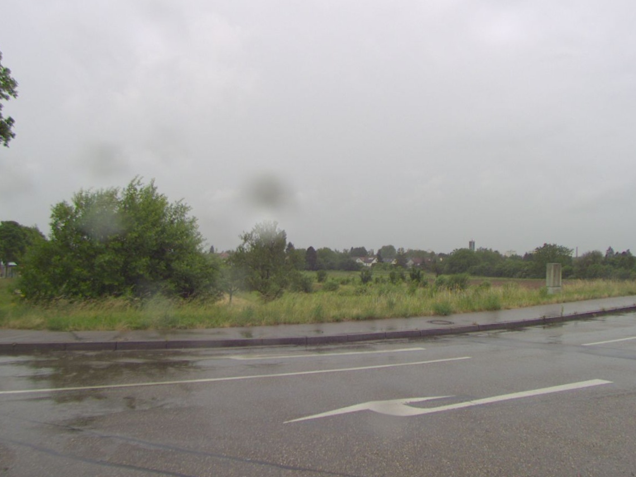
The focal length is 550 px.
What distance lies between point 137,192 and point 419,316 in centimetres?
1422

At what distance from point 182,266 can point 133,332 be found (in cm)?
908

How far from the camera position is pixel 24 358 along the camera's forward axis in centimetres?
944

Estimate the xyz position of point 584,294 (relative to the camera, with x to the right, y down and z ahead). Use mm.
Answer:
(10587, 2169, 22589)

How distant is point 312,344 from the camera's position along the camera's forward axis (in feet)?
39.1

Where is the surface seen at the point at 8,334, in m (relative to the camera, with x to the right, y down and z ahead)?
(-6.77, 2.03, 11.73)

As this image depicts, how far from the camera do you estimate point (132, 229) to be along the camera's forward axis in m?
20.9

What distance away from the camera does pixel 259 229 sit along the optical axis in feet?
161

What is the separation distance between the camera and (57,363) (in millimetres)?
8911

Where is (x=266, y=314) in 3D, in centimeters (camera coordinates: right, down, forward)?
(-137, 194, 1448)

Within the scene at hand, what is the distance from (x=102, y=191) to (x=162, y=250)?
4.75 m

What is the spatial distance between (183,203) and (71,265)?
5.49m

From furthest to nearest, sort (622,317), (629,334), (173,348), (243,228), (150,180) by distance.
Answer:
1. (243,228)
2. (150,180)
3. (622,317)
4. (629,334)
5. (173,348)

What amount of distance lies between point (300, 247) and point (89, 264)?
1138 inches

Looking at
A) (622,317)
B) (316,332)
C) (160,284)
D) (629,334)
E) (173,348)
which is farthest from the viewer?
(160,284)

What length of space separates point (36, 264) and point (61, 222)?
6.61 feet

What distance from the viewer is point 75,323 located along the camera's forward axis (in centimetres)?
1335

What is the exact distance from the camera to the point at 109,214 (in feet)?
68.5

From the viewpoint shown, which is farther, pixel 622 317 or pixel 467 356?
pixel 622 317

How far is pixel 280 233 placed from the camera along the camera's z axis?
48.0 metres

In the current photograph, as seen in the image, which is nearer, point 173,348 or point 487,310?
point 173,348

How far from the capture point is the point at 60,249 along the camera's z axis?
22.5m

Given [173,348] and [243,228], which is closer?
[173,348]
